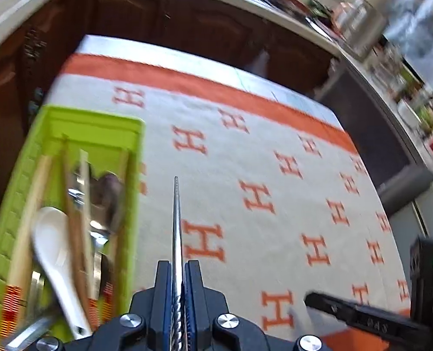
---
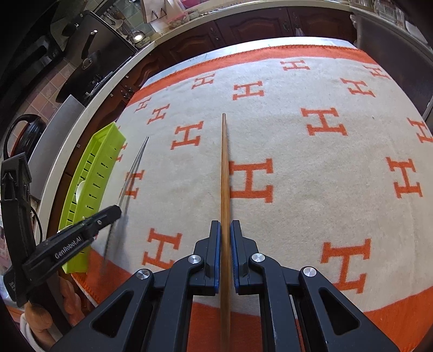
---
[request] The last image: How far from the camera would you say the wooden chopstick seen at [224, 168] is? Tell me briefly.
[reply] 15.8 cm or so.
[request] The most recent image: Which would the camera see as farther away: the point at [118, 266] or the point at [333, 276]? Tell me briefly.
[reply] The point at [118, 266], by depth.
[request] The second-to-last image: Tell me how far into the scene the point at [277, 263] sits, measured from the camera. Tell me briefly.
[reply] Estimated at 31.0 cm.
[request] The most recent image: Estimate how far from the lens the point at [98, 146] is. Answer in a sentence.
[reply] The point at [98, 146] sits about 31.7 cm away.
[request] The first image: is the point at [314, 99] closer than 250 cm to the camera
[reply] yes
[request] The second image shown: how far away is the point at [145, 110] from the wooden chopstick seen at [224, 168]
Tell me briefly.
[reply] About 28.7 cm.
